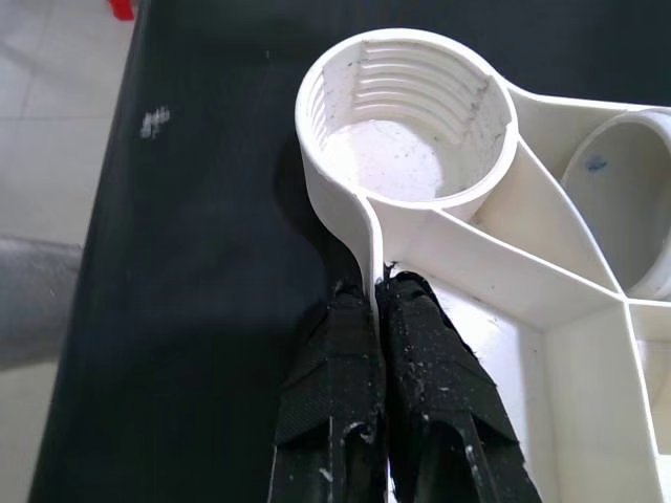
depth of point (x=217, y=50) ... 164 mm
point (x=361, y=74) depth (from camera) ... 152 mm
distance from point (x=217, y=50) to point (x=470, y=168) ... 106 mm
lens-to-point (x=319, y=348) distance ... 67 mm
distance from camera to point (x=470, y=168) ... 147 mm
